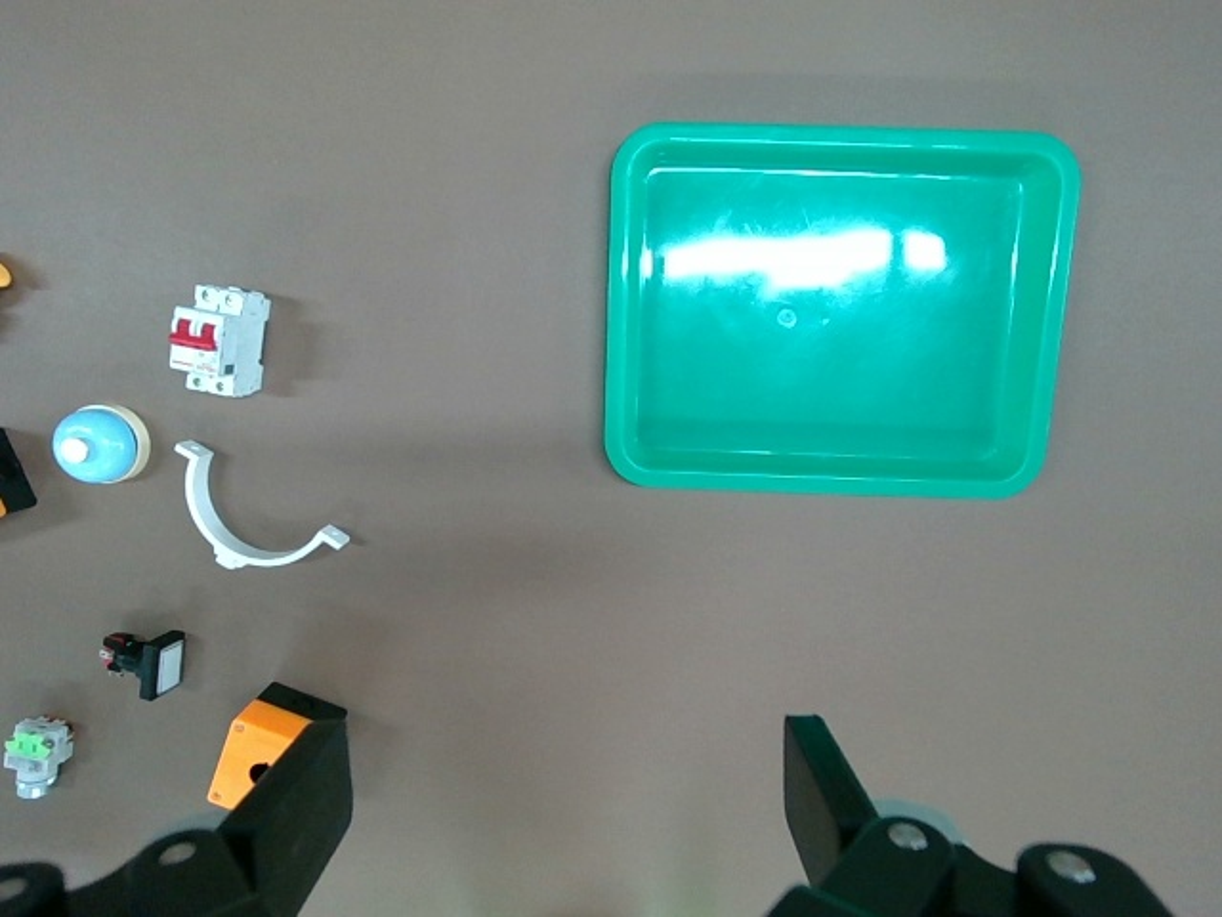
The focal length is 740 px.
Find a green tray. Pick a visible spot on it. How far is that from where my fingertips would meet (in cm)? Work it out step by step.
Where the fingertips would meet: pixel (566, 730), depth ~ 16.4 cm
Green tray: pixel (837, 297), depth ~ 56.4 cm
Ahead = object depth - fingertip depth = 56.4 - 16.4 = 40.0 cm
Right of the fingertips ~ 18.0 cm
Down from the fingertips ~ -18.6 cm
Distance = sqrt(ahead**2 + right**2 + down**2) = sqrt(40.0**2 + 18.0**2 + (-18.6)**2) = 47.6 cm
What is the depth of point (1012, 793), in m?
0.633
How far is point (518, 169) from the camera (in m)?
0.554
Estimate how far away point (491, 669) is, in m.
0.626
